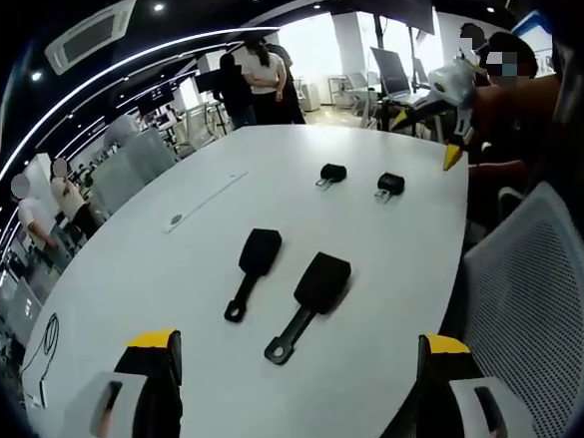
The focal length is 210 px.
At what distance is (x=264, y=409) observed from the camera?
0.536ft

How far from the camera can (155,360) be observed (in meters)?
0.060

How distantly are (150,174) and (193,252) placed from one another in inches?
30.86

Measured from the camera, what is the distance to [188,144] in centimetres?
191.8

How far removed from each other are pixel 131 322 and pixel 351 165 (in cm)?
60.9

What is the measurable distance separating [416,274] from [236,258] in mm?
289

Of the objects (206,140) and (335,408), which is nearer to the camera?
(335,408)

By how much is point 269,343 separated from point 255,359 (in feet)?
0.092

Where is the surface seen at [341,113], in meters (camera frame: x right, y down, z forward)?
(0.903, -1.976, 3.500)

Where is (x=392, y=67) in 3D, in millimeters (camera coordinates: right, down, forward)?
(466, -734, 730)

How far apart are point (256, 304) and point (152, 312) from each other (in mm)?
208

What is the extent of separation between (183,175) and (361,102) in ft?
7.322

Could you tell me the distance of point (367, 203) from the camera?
15.25 inches

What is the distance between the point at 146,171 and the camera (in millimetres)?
872

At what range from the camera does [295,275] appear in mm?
300

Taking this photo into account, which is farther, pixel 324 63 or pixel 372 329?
pixel 324 63

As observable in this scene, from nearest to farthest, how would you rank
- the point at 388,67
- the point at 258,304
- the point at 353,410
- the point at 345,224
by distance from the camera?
1. the point at 353,410
2. the point at 258,304
3. the point at 345,224
4. the point at 388,67

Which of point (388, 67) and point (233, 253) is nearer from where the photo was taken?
point (233, 253)

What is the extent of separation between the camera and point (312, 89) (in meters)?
3.948

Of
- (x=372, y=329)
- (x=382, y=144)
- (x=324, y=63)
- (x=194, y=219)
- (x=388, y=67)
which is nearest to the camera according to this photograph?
(x=372, y=329)

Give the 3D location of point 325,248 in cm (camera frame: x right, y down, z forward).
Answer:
(5.3, 4.7, 32.5)

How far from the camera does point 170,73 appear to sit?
342.8cm

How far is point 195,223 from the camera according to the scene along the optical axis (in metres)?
0.461
